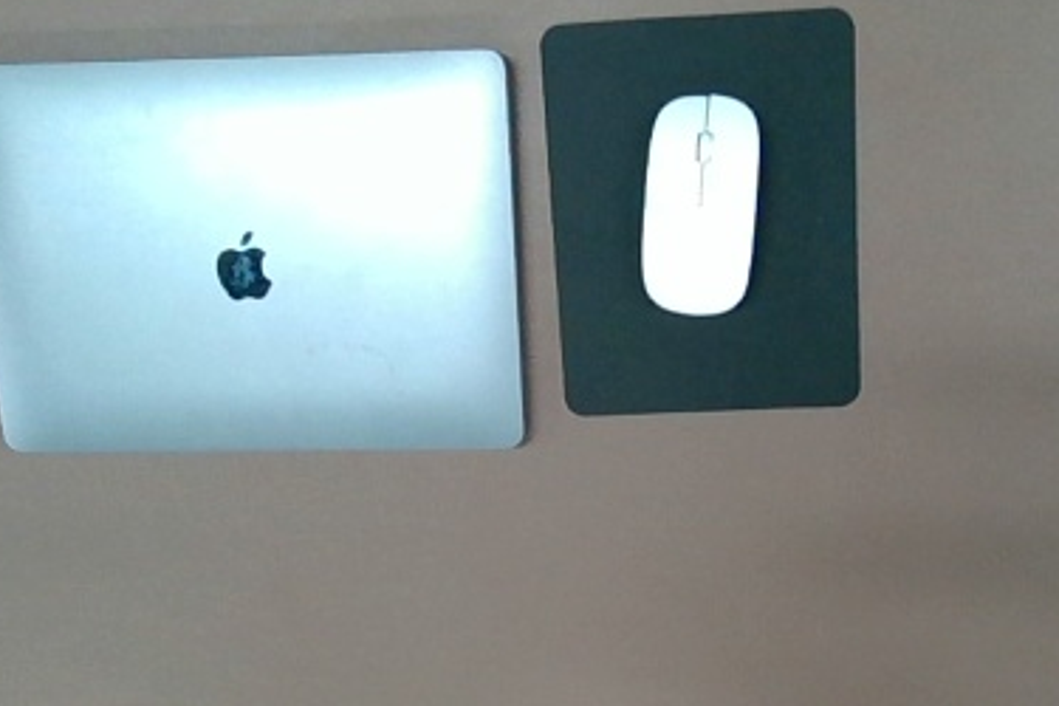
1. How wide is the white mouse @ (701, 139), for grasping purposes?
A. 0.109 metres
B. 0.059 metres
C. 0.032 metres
B.
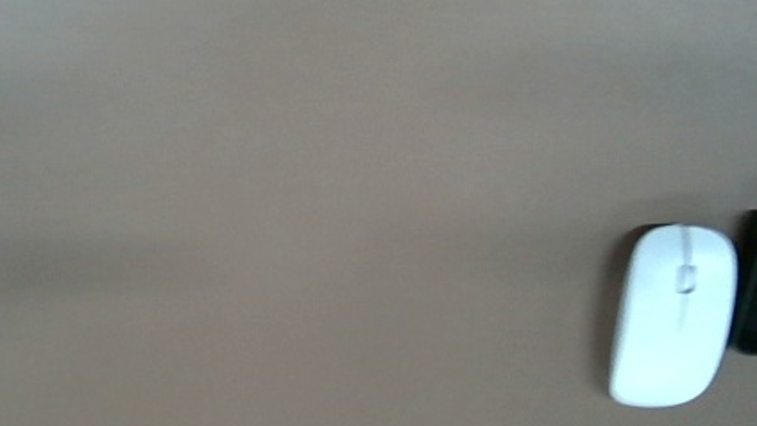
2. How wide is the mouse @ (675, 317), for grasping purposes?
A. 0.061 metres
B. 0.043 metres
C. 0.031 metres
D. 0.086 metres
A.
